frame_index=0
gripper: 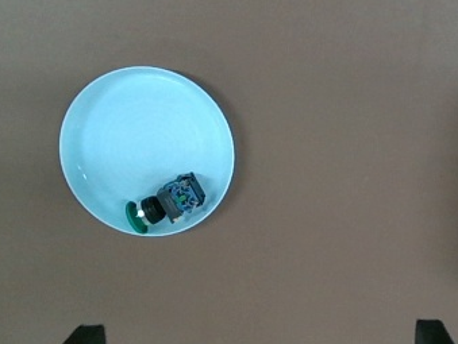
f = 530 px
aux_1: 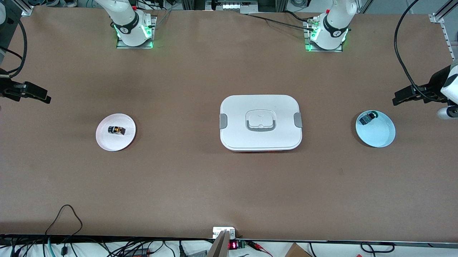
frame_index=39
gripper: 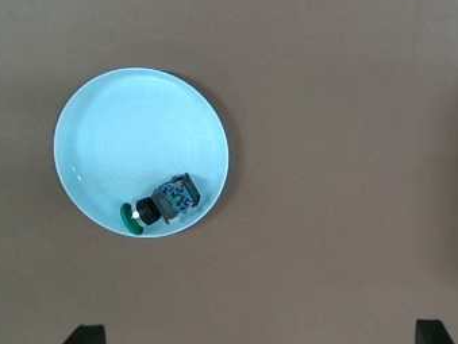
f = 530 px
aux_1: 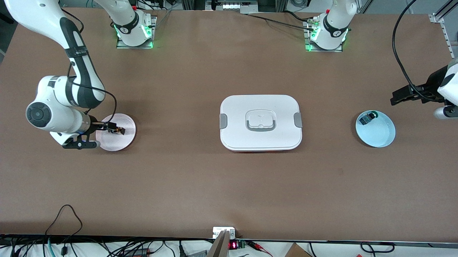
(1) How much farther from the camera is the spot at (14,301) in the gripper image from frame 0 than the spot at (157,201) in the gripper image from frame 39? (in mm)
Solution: 88
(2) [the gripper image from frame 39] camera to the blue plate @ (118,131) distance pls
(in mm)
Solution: 582
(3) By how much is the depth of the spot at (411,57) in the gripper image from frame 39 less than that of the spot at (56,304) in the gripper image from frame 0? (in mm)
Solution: 131
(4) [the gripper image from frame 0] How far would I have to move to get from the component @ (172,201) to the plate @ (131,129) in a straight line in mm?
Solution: 90
